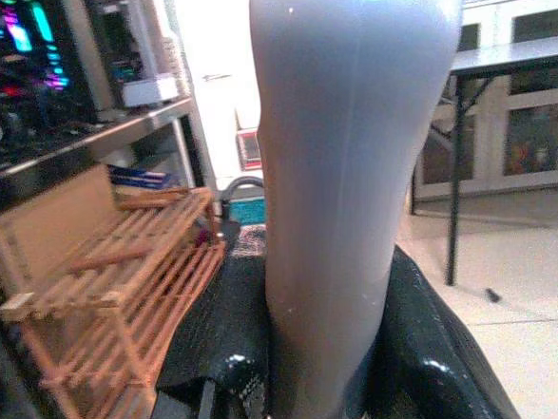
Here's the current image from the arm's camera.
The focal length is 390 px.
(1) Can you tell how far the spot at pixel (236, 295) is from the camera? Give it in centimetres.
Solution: ~6 cm
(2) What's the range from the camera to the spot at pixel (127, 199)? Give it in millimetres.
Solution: ~1204 mm
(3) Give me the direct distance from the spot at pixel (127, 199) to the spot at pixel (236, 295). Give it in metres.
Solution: ~1.23 m
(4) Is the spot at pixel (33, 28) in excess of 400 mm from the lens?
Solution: yep
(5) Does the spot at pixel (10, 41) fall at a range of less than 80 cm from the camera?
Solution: nope
